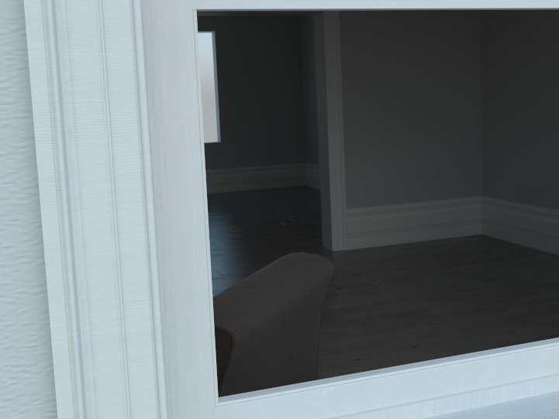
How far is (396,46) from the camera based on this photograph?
6.02m

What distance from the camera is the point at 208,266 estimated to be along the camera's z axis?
3.36 feet

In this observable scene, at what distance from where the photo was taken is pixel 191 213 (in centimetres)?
100

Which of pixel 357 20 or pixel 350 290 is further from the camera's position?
pixel 357 20

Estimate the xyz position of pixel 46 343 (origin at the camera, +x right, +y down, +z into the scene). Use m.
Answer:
(-0.28, 0.16, 0.83)

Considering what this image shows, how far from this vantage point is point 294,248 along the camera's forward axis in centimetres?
625

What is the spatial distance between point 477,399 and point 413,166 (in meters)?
5.16

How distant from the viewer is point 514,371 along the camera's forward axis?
1.23 m

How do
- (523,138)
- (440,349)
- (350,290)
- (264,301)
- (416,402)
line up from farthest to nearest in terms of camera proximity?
(523,138) > (350,290) > (440,349) > (264,301) > (416,402)

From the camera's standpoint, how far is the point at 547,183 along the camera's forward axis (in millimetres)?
5646

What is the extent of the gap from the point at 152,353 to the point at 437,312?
359 cm

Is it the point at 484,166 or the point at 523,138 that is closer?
the point at 523,138

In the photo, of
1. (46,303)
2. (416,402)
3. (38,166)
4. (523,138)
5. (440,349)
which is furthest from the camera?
(523,138)

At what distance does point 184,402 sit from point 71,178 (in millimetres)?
419

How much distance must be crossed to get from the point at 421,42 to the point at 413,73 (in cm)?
29

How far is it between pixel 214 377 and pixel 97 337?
0.89ft

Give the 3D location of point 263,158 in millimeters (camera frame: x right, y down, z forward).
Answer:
(-242, -796, 10656)

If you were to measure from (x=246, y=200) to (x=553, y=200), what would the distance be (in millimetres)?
4735

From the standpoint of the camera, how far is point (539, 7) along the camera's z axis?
1.15 metres

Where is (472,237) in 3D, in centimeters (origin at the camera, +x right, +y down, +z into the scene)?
(178, 25, 639)

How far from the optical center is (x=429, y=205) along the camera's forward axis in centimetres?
631

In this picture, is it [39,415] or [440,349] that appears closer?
[39,415]

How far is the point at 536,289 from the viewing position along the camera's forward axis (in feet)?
15.2
